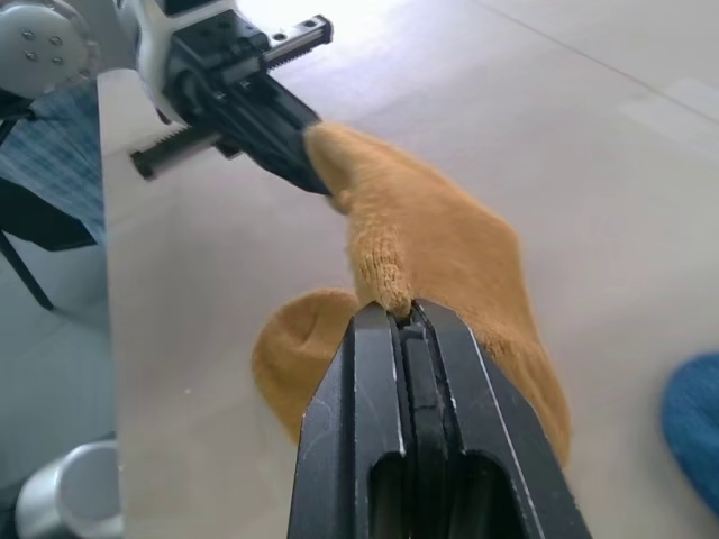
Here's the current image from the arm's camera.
Query: Let me know whether pixel (663, 113) is farther from the camera than 20 centimeters. Return a boolean.
Result: true
Query: Camera distance of pixel (381, 155)?
Result: roughly 13.9 centimeters
Query: Please give distance of pixel (189, 51) from pixel (607, 505).
Result: roughly 25.5 centimeters
Query: Compute the depth of pixel (607, 505) in camera coordinates.
Result: roughly 16.2 centimeters
Query: Please report the distance between the lens and pixel (189, 51).
Result: roughly 19.9 centimeters
Query: Can you tell me which is farther away, pixel (704, 199) or pixel (199, 246)?
Result: pixel (199, 246)
Query: From this vantage point, how far off is pixel (436, 81)?
Result: roughly 35.1 centimeters
